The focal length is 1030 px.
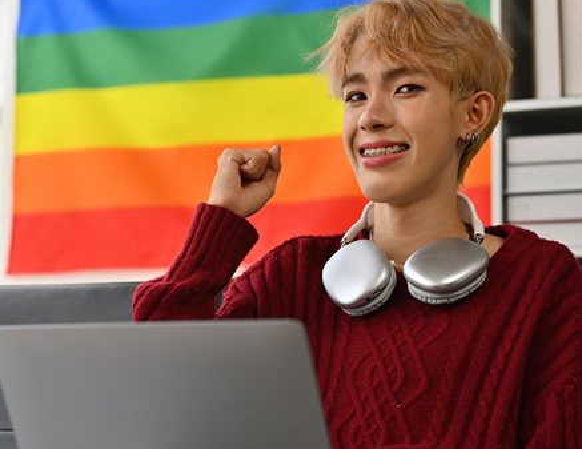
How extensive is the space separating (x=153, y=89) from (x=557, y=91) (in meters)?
1.17

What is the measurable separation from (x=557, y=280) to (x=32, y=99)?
1.97 m

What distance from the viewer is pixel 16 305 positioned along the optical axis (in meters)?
1.67

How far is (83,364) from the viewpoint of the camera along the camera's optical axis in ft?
3.00

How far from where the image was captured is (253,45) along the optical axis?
9.17 ft

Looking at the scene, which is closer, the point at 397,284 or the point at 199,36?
the point at 397,284

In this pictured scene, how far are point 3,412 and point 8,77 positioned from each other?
1602mm

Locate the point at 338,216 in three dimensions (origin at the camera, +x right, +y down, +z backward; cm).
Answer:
(12, -2, -263)

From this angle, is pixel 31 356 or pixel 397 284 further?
pixel 397 284

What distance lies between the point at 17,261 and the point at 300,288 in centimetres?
159

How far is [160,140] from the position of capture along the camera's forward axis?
2.82m

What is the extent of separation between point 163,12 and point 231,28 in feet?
0.72

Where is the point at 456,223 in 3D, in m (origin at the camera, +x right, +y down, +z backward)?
(0.24, 0.00, -1.49)

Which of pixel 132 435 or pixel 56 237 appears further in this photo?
pixel 56 237

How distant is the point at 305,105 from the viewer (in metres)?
2.74

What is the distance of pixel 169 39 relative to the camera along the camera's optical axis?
2881 mm

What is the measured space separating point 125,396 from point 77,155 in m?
2.05

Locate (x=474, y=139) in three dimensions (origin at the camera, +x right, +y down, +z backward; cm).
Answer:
(27, -12, -151)

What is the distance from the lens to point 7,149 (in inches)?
116

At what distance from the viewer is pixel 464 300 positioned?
1366 mm

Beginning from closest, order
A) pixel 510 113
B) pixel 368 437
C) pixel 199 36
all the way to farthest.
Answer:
pixel 368 437, pixel 510 113, pixel 199 36

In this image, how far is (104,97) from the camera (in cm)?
289

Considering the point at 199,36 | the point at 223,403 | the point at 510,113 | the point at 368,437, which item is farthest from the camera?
the point at 199,36
